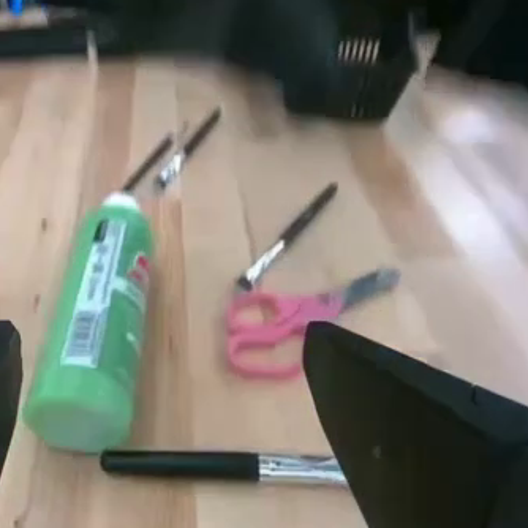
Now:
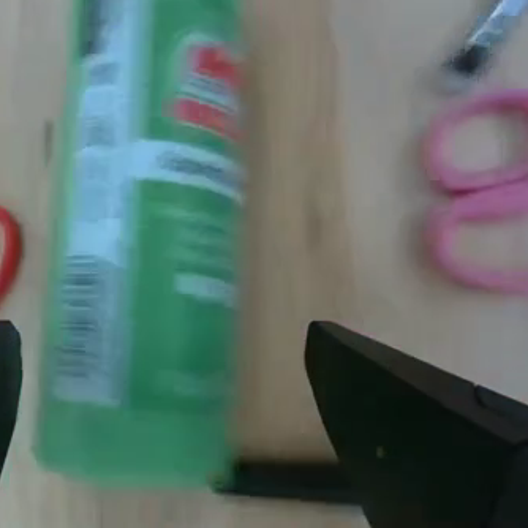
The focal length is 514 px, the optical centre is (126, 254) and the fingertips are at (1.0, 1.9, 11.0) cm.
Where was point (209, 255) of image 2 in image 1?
[137, 328]
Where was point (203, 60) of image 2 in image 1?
[140, 261]
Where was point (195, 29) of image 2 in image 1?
[141, 249]
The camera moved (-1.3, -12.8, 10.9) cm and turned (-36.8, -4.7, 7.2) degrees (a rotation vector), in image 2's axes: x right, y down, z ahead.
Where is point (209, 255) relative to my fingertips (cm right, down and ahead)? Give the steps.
Match in image 1: (137, 328)
Lens distortion: small
Without the rotation = (137, 328) rotated by (36.8, 4.7, -7.2) degrees = (172, -32)
Shift in y = -32 - 255 = -287 px
Pixels from centre = -32 - 254 = -286 px
Depth = (focal length * move down - pixels from centre * move ahead) / shift = (514 * (-12.8) - (-286) * 10.9) / (-287) = (-6579.2 - (-3117.4)) / (-287) = -3461.8 / (-287) = 12.1 cm
Right of the camera = (x - centre x) * depth / focal length = (209 - 126) * 12.1 / 514 = 2.0 cm
Down from the camera = (y - centre y) * depth / focal length = (255 - 254) * 12.1 / 514 = 0.0 cm
From the fingertips = (right, down, depth) - fingertips = (2.0, 0.0, 12.1) - (1.0, 1.9, 11.0) = (1.0, -1.9, 1.1) cm
Is that point where the fingertips would close? no
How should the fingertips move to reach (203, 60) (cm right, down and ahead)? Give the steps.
Match in image 1: (140, 261)
Lens distortion: small
Without the rotation = (140, 261) rotated by (36.8, 4.7, -7.2) degrees = (168, -126)
Shift in y = -126 - 60 = -186 px
Pixels from centre = -126 - 254 = -380 px
Depth = (focal length * move down - pixels from centre * move ahead) / shift = (514 * (-12.8) - (-380) * 10.9) / (-186) = (-6579.2 - (-4142)) / (-186) = -2437.2 / (-186) = 13.1 cm
Right of the camera = (x - centre x) * depth / focal length = (203 - 126) * 13.1 / 514 = 2.0 cm
Down from the camera = (y - centre y) * depth / focal length = (60 - 254) * 13.1 / 514 = -4.9 cm
From the fingertips = (right, down, depth) - fingertips = (2.0, -4.9, 13.1) - (1.0, 1.9, 11.0) = (1.0, -6.8, 2.1) cm
Is that point where the fingertips would close? no
